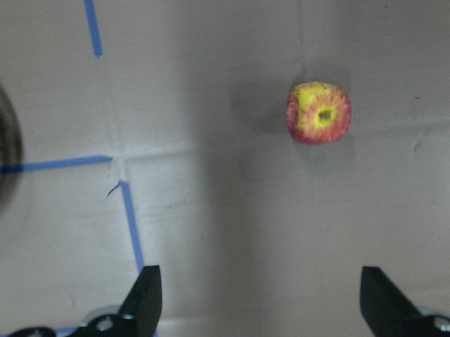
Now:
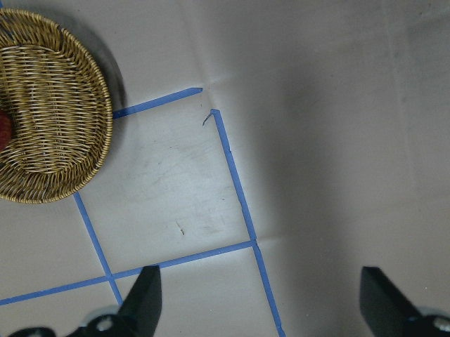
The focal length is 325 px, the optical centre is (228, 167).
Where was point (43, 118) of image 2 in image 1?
out of view
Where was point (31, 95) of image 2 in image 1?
out of view
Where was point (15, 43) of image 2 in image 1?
out of view
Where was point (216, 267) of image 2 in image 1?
hidden
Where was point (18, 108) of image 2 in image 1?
out of view
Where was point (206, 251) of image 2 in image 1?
hidden
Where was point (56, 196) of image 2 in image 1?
out of view
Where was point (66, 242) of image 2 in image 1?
out of view
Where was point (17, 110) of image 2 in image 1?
out of view
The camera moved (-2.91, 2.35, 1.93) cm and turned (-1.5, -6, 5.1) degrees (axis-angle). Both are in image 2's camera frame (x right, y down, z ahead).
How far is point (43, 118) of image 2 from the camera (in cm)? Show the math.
Match in image 1: out of view, so can't triangulate
Estimated depth ≈ 45.8 cm
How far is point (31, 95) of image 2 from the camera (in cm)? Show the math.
Match in image 1: out of view, so can't triangulate
Estimated depth ≈ 45.2 cm
